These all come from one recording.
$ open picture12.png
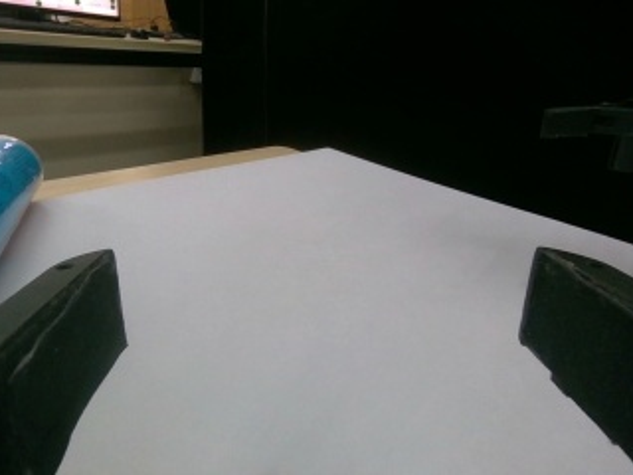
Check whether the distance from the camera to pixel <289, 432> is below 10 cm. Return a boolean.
False

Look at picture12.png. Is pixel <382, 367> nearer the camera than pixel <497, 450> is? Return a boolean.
False

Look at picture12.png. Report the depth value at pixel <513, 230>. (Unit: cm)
49 cm

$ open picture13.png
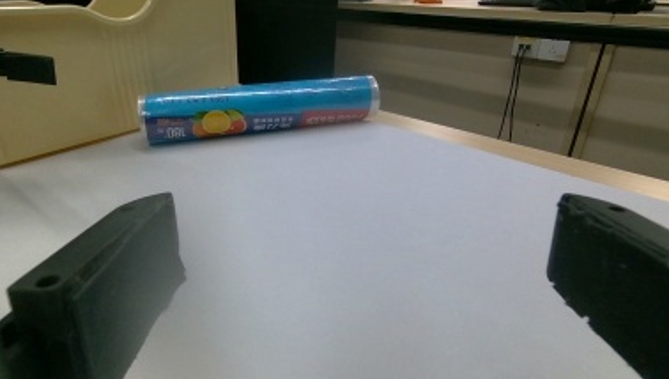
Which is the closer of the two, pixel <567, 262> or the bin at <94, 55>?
Pixel <567, 262>

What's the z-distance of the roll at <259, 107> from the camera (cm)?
47 cm

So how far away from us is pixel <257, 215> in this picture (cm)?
32 cm

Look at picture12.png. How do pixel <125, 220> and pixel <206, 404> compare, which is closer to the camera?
Pixel <206, 404>

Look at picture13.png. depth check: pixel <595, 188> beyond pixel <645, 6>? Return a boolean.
False

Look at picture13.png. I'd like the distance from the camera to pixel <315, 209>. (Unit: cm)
33 cm

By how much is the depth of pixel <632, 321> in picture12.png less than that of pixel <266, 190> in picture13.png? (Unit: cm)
29 cm

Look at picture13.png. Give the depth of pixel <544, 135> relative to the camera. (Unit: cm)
143 cm

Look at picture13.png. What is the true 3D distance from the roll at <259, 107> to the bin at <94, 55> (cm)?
19 cm

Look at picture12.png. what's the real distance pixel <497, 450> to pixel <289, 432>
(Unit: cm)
10 cm

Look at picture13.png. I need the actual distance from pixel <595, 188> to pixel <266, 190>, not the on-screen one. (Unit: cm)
31 cm

